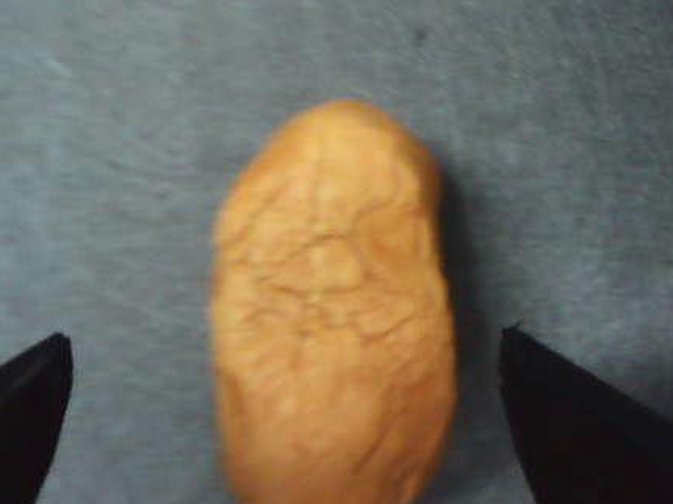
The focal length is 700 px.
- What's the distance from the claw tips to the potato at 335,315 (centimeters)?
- ~1.8 cm
